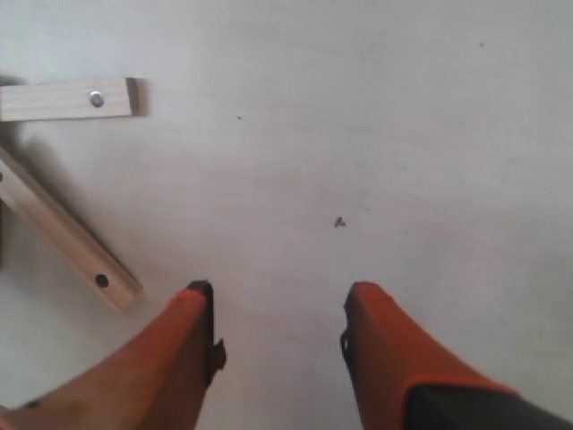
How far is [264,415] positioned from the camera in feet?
0.741

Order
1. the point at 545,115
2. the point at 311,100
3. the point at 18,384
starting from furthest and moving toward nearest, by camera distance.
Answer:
the point at 18,384 → the point at 311,100 → the point at 545,115

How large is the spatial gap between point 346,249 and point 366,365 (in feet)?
0.329

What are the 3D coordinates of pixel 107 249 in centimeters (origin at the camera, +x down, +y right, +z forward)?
(2.8, -9.4, 23.6)

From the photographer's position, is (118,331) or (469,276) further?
(118,331)

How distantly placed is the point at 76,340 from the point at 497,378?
218mm

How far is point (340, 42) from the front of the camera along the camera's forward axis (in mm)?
184

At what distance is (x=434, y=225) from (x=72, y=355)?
21.3cm

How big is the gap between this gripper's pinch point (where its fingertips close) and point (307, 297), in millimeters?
90

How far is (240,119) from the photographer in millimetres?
203

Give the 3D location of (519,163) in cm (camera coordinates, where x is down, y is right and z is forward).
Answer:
(-1.3, 9.1, 17.2)

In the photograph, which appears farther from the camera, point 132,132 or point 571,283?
point 132,132

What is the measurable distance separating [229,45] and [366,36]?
6.1cm

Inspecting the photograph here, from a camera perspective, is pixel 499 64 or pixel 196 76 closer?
pixel 499 64

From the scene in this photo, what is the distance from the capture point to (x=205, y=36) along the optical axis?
201 millimetres

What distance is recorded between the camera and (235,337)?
22.3cm

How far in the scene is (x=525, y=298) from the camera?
0.591 feet

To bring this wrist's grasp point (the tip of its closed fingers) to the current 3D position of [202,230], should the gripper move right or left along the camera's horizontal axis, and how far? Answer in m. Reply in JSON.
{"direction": "left", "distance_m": 0.040}

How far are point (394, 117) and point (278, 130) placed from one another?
50 millimetres

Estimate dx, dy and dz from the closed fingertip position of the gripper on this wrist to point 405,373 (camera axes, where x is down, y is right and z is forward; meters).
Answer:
(-0.002, 0.021, -0.044)

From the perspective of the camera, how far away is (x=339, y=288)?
0.203 m

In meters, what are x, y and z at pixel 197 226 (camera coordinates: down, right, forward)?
(0.015, -0.043, 0.218)

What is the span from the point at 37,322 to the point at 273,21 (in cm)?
21.4

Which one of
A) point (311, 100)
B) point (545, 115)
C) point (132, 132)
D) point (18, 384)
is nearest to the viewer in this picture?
point (545, 115)

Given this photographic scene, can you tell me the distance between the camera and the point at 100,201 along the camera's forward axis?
231 mm

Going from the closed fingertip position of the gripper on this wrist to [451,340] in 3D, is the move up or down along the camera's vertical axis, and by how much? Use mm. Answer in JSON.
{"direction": "down", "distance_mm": 30}

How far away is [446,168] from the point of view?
0.592 feet
